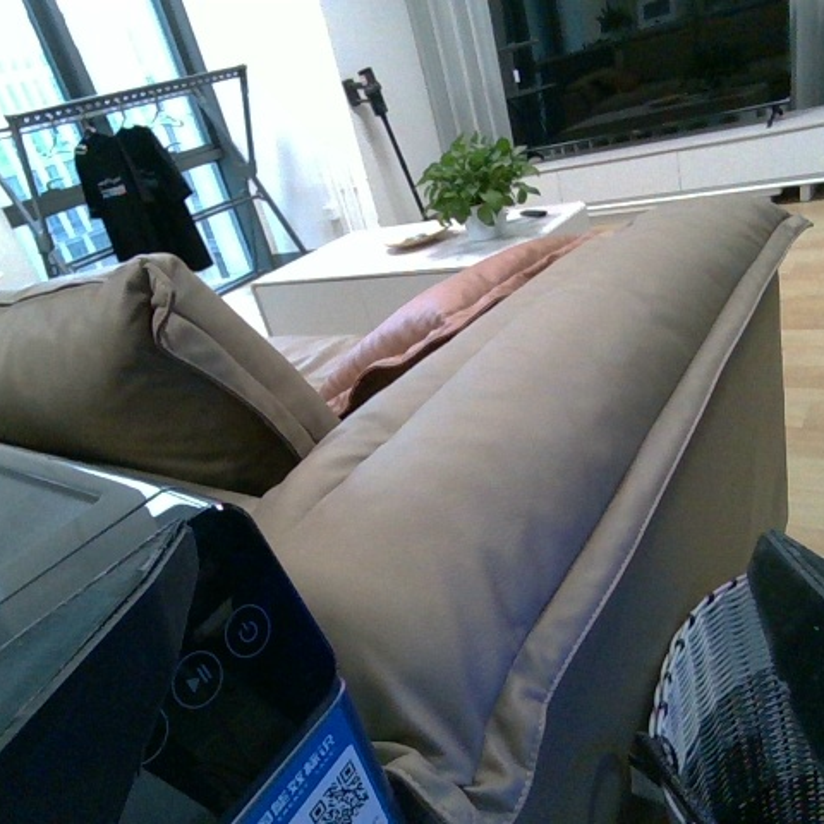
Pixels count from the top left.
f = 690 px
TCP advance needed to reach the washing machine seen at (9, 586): 10 cm
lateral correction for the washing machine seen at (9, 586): Left
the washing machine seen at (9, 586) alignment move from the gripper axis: Left 14 cm; down 10 cm
